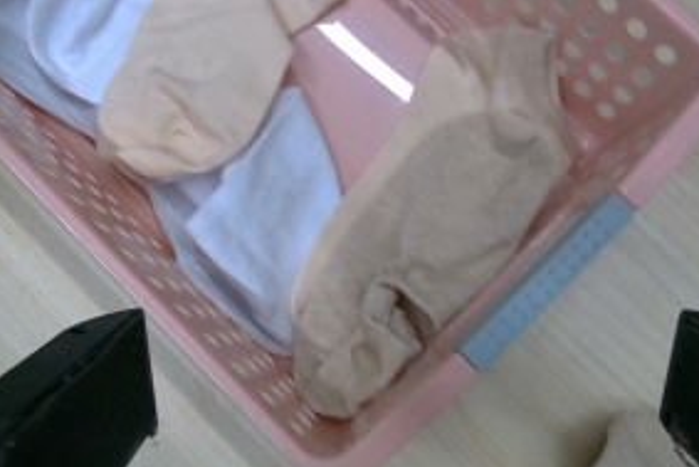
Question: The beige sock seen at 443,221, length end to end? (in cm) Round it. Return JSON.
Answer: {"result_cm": 20}

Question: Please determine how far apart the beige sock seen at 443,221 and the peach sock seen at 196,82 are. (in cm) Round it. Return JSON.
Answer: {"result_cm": 13}

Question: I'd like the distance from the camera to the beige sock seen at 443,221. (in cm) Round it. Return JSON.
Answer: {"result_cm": 24}

